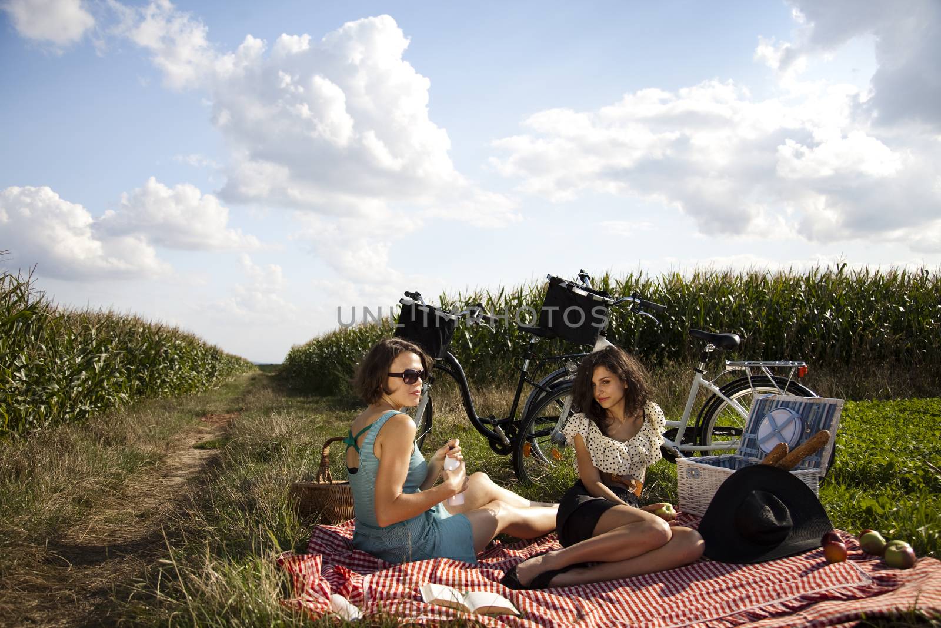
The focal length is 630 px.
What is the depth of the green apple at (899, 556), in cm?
285.2
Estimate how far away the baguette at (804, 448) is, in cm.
351.2
